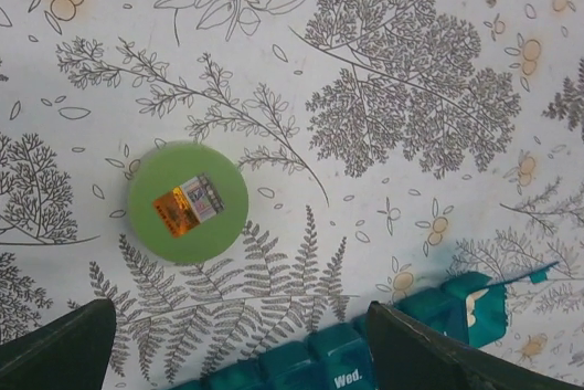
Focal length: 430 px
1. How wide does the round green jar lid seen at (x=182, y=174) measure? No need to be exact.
around 5 cm
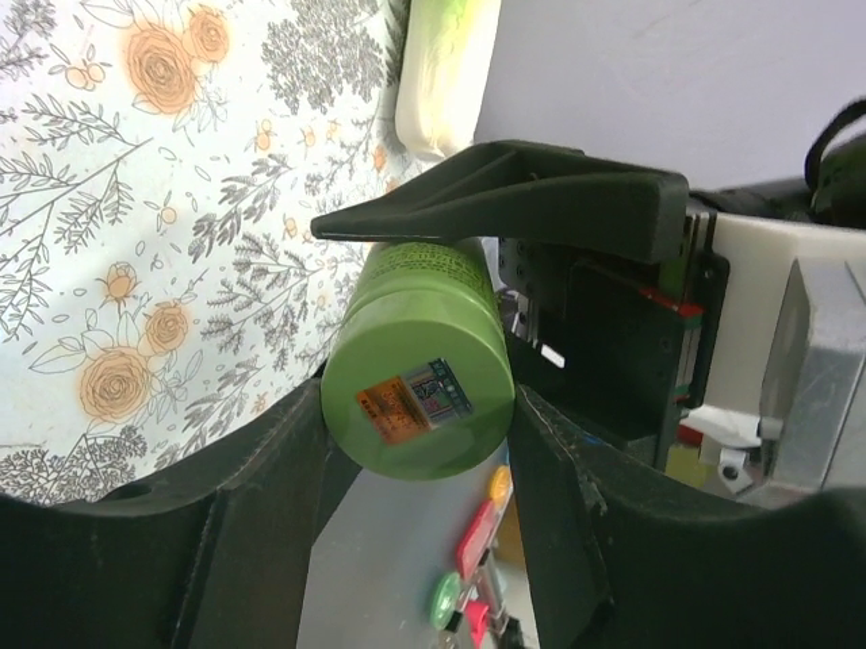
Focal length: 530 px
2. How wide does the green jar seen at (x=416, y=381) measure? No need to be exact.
around 4 cm
